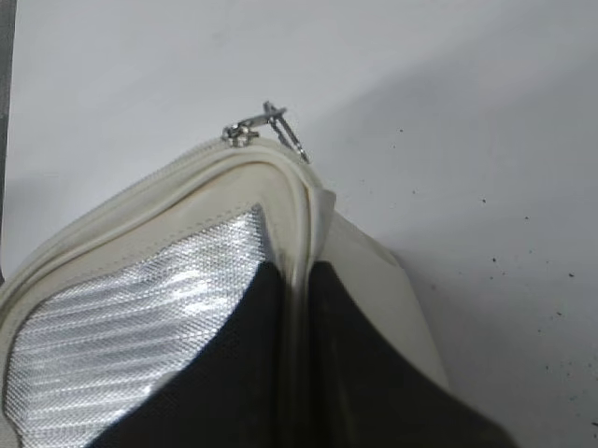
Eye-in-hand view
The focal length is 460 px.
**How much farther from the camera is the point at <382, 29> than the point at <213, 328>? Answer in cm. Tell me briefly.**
The point at <382, 29> is farther by 15.0 cm.

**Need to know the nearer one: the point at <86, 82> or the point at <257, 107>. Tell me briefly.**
The closer one is the point at <257, 107>.

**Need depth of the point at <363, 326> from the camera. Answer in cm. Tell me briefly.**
I'd say 8.8 cm.

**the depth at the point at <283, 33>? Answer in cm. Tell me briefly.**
Somewhere near 30.9 cm.

